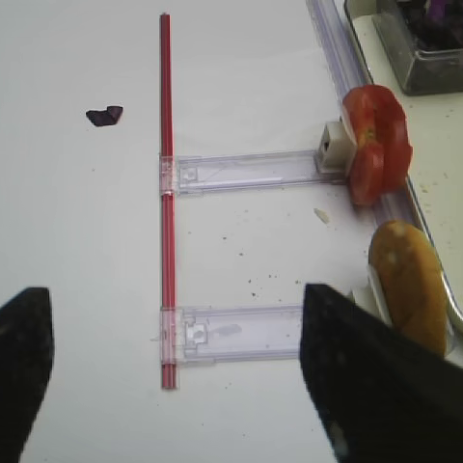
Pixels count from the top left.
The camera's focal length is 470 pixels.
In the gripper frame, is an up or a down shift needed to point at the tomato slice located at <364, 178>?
down
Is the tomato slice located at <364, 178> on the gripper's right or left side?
right
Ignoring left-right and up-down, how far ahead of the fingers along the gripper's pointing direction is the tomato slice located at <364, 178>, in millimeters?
224 mm
